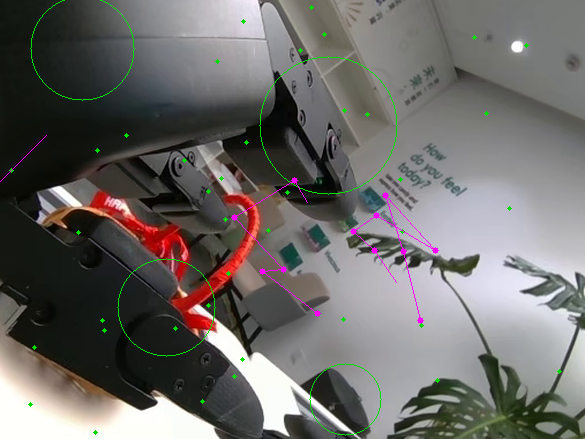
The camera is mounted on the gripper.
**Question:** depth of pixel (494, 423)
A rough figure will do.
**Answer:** It's about 1.5 m away.

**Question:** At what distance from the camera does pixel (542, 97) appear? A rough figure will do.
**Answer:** I'd say 3.4 m.

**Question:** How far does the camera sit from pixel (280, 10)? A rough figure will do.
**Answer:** Approximately 3.6 m.

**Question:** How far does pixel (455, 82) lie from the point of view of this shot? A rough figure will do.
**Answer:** 4.1 m from the camera.

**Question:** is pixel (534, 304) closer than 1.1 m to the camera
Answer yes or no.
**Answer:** No

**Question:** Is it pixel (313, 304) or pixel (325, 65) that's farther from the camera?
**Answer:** Pixel (325, 65), I'd say.

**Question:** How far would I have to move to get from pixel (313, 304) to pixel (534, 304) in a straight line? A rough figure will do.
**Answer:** I get 1.3 m.

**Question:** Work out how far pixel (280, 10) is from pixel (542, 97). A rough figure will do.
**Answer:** Around 2.1 m, point to point.

